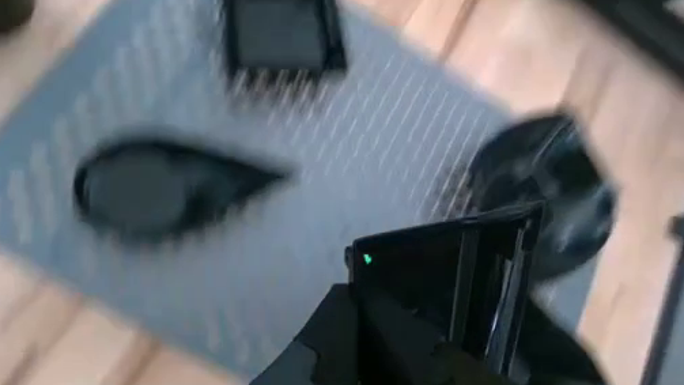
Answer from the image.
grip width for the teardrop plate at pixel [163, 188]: 4.2 centimetres.
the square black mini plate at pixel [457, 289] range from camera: 12.1 centimetres.
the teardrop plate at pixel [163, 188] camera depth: 20.1 centimetres.
